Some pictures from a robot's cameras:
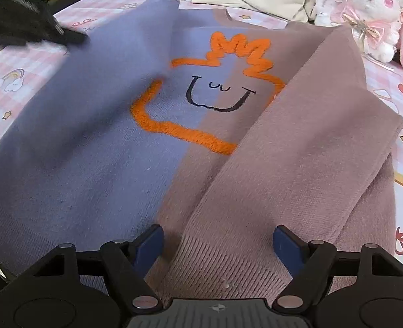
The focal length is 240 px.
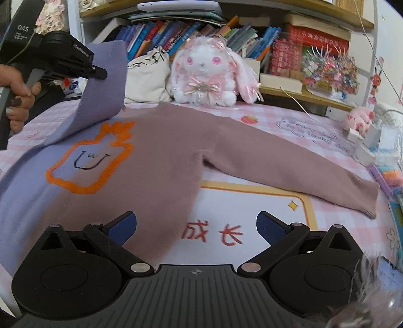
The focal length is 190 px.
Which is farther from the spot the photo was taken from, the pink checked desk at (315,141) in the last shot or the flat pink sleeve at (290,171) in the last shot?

Of the pink checked desk at (315,141) in the last shot and the flat pink sleeve at (290,171) in the last shot, the one farther from the camera is the pink checked desk.

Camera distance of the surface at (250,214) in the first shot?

The surface at (250,214) in the first shot appears at a camera distance of 14.5 centimeters.

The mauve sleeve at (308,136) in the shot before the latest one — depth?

From the lens, the mauve sleeve at (308,136) in the shot before the latest one is about 17.3 centimeters away.

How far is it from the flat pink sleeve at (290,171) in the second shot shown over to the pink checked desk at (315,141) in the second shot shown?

The estimated distance from the pink checked desk at (315,141) in the second shot shown to the flat pink sleeve at (290,171) in the second shot shown is 15.3 centimeters.

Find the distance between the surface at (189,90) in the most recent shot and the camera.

The surface at (189,90) in the most recent shot lies at roughly 43.4 centimeters from the camera.

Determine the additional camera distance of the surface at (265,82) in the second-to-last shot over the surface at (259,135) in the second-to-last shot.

The additional distance from the camera to the surface at (265,82) in the second-to-last shot, beyond the surface at (259,135) in the second-to-last shot, is 8.1 centimeters.

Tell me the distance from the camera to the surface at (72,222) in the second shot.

The surface at (72,222) in the second shot lies at roughly 18.7 centimeters from the camera.

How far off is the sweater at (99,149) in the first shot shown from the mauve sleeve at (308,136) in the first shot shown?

The distance from the mauve sleeve at (308,136) in the first shot shown to the sweater at (99,149) in the first shot shown is 16.8 centimeters.

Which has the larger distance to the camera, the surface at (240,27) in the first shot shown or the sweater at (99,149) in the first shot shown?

When the surface at (240,27) in the first shot shown and the sweater at (99,149) in the first shot shown are compared by camera distance, the farther is the surface at (240,27) in the first shot shown.

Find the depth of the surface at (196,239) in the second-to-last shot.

The surface at (196,239) in the second-to-last shot sits 14.7 centimeters from the camera.

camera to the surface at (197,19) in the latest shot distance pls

Looking through the camera, the surface at (197,19) in the latest shot is about 39.6 centimeters away.

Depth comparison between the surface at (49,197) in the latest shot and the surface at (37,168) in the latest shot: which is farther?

Of the surface at (49,197) in the latest shot and the surface at (37,168) in the latest shot, the more distant from the viewpoint is the surface at (37,168) in the latest shot.

